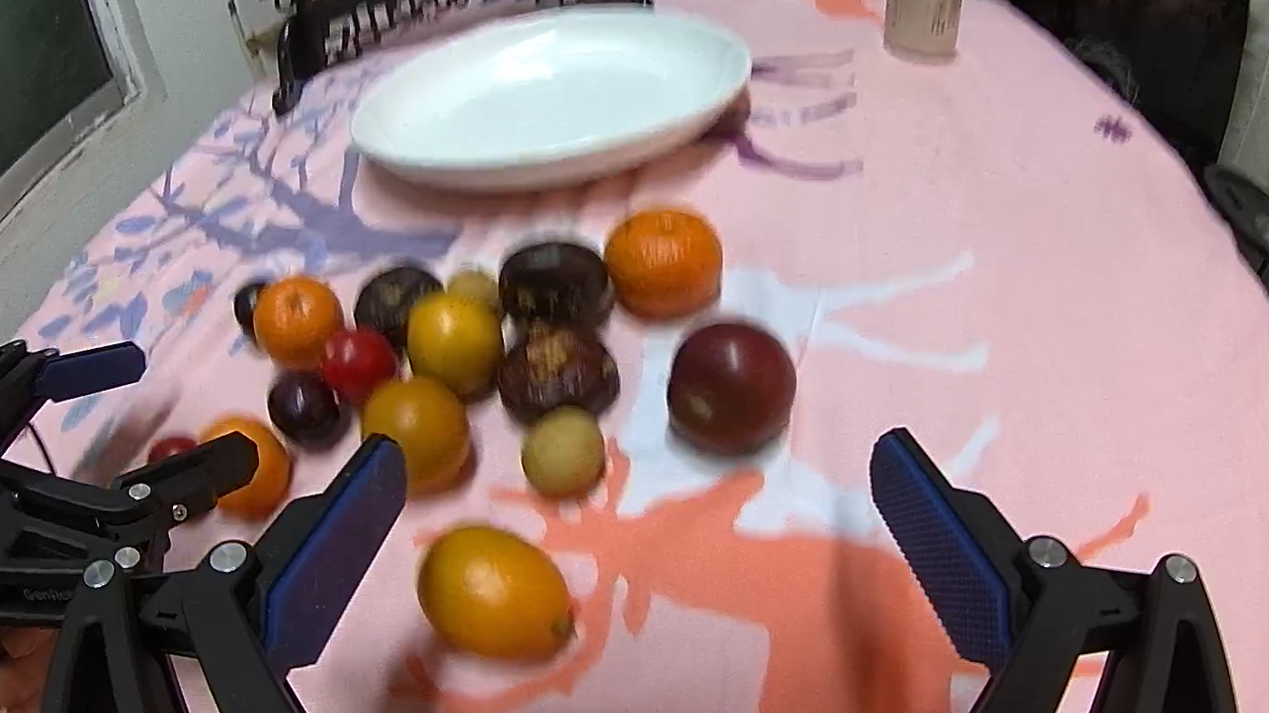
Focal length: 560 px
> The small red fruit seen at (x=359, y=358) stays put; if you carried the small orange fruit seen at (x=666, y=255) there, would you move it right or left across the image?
left
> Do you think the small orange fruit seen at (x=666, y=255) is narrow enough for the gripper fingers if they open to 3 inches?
yes
